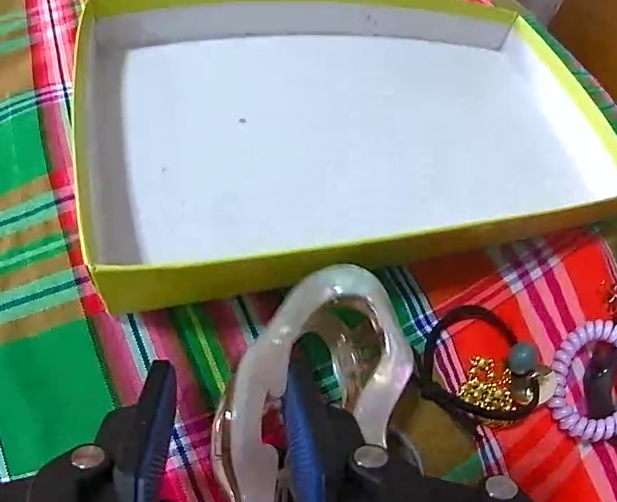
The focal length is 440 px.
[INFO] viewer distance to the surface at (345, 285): 5.0 in
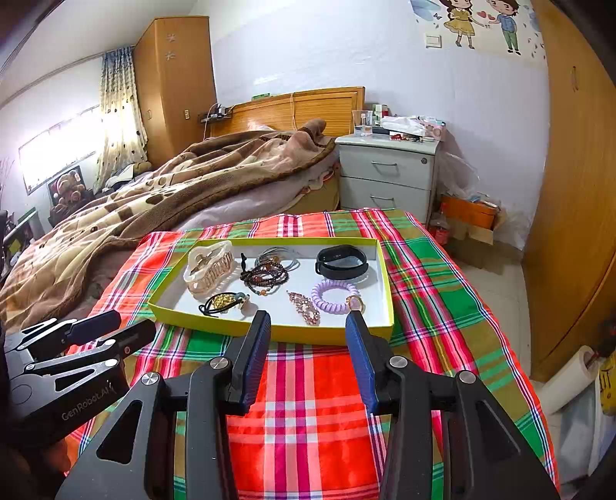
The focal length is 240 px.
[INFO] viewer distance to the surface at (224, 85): 64.2 in
